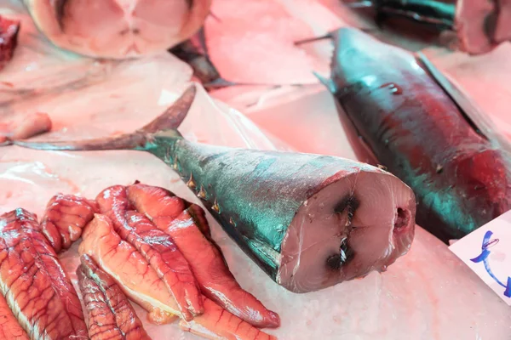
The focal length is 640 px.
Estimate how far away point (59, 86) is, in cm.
95.2
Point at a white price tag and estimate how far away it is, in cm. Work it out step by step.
Pixel: (490, 254)
Edges: (483, 225), (508, 304)
Span in pixels = sqrt((508 - 483)^2 + (304 - 225)^2) = 83 px
Real span ≈ 8.6 cm
Distance from the camera = focal length * real span / span in pixels = 640 * 8.6 / 83 = 66.3 cm
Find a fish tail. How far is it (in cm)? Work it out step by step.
Pixel: (128, 138)
Edges: (10, 142), (186, 115)
Span in pixels = sqrt((186 - 10)^2 + (142 - 115)^2) = 178 px
Real span ≈ 22.2 cm
Distance from the camera = focal length * real span / span in pixels = 640 * 22.2 / 178 = 79.8 cm
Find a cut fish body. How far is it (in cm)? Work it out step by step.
Pixel: (284, 201)
Edges: (19, 144), (407, 249)
Span in pixels = sqrt((407 - 19)^2 + (249 - 144)^2) = 402 px
Real span ≈ 37.2 cm
Distance from the camera = focal length * real span / span in pixels = 640 * 37.2 / 402 = 59.2 cm
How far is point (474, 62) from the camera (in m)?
1.088
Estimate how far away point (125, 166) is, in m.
0.809
